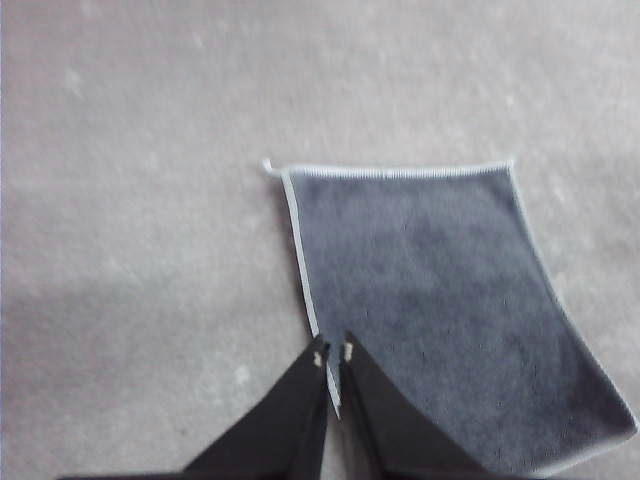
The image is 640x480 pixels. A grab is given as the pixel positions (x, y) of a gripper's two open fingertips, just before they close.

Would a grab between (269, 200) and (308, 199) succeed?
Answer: Yes

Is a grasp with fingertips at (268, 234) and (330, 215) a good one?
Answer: No

